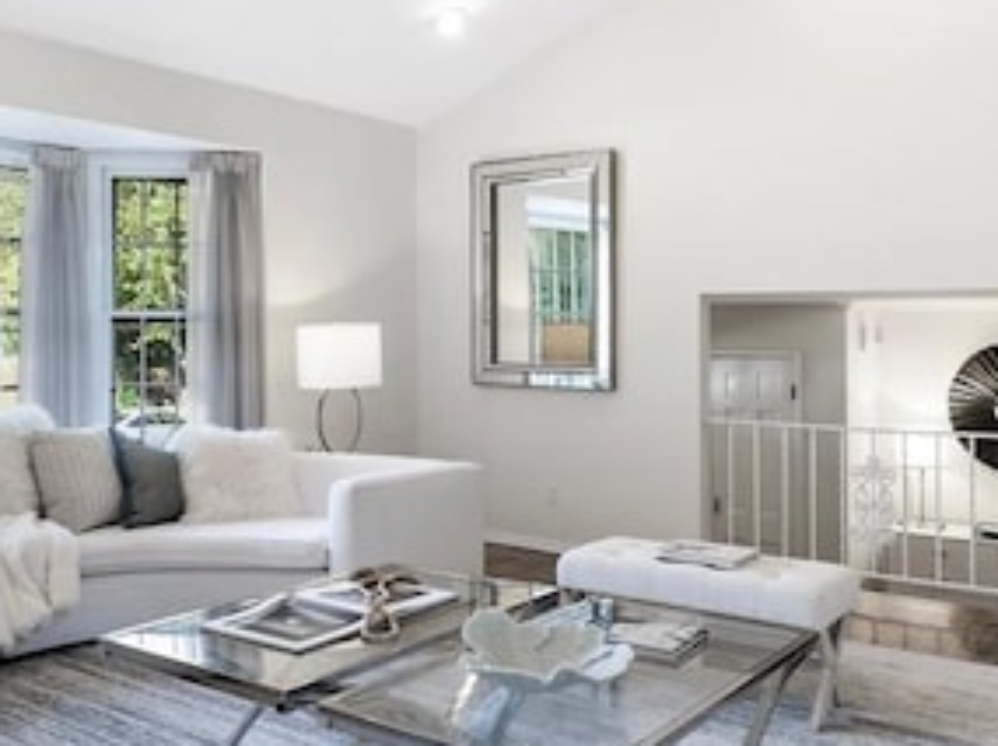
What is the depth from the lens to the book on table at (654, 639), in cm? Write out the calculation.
Edge pixels: (612, 639), (708, 639)
Physical size parallel to the image plane: about 23.0 cm
Size in the image = 708 - 612 = 96 px
Focal length: about 1050 px
Distance from the camera = focal length * physical size / size in the image = 1050 * 23.0 / 96 = 251.6 cm
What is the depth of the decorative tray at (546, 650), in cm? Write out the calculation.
Edge pixels: (463, 660), (632, 654)
Physical size parallel to the image plane: about 37.0 cm
Size in the image = sqrt((632 - 463)^2 + (660 - 654)^2) = 169 px
Distance from the camera = focal length * physical size / size in the image = 1050 * 37.0 / 169 = 229.9 cm
